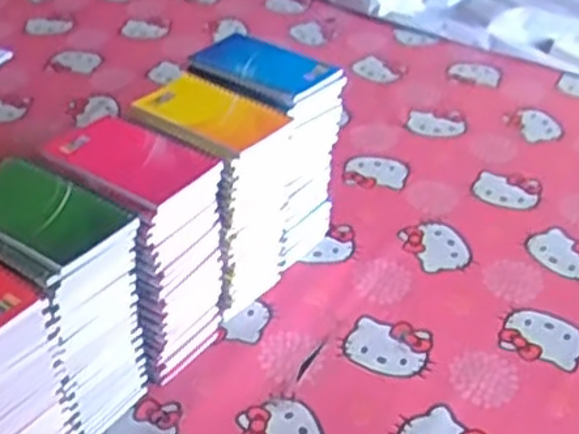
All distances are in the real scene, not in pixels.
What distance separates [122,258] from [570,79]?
956 mm

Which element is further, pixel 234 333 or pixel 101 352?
pixel 234 333

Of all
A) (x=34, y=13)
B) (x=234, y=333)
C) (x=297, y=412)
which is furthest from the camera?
(x=34, y=13)

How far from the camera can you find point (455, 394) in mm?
786

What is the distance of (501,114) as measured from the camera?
124.2cm

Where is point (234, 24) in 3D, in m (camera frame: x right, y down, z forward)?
(-0.093, -0.325, 1.419)

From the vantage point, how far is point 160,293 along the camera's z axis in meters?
0.71

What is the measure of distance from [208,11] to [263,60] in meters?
0.68

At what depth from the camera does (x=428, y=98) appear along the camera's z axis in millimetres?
1268

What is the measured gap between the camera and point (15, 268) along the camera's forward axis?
591 millimetres

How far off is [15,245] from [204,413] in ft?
0.82

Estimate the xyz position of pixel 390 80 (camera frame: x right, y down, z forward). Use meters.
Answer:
(0.154, -0.210, 1.312)

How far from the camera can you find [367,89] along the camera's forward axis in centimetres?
126.7

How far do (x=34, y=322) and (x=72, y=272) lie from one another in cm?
5.0

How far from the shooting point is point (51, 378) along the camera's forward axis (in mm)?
610

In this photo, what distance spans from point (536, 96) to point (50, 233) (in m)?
0.89

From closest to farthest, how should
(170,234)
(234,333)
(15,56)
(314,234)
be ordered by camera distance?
(170,234)
(234,333)
(314,234)
(15,56)

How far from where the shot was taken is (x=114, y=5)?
1502 mm

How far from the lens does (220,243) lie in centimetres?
75.9

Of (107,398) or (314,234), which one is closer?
(107,398)

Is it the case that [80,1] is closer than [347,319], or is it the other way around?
[347,319]

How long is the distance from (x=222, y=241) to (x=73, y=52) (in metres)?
0.68

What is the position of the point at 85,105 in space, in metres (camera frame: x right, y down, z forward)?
(-0.288, -0.158, 1.174)
